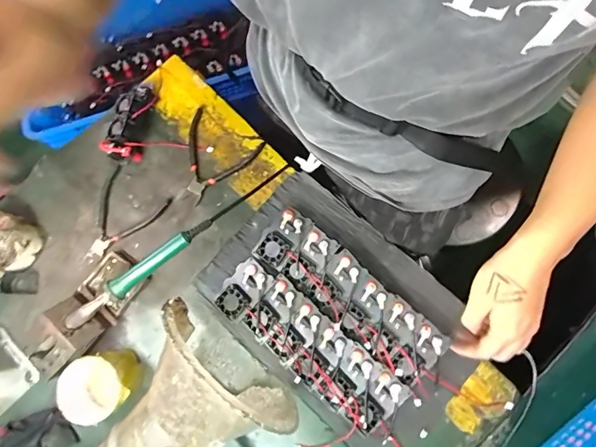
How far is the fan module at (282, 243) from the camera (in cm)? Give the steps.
Edges: (301, 213), (264, 264)
True span parallel to the image plane ≈ 9.4 cm
Apparent span = √((301 - 264)² + (264 - 213)²) = 63 px
Focal length ≈ 410 px
Depth = focal length · true span / apparent span = 410 · 9.4 / 63 = 61.2 cm
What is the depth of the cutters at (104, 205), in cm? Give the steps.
Edges: (86, 256), (175, 196)
True span parallel to the image plane ≈ 16.6 cm
Apparent span = √((175 - 86)² + (256 - 196)²) = 107 px
Depth = focal length · true span / apparent span = 410 · 16.6 / 107 = 63.6 cm
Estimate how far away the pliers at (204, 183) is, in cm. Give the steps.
Edges: (203, 106), (196, 205)
True span parallel to the image plane ≈ 15.6 cm
Apparent span = √((203 - 196)² + (205 - 106)²) = 99 px
Depth = focal length · true span / apparent span = 410 · 15.6 / 99 = 64.6 cm
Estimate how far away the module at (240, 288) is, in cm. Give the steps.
Edges: (262, 266), (223, 313)
True span parallel to the image plane ≈ 9.0 cm
Apparent span = √((262 - 223)² + (313 - 266)²) = 61 px
Depth = focal length · true span / apparent span = 410 · 9.0 / 61 = 60.5 cm
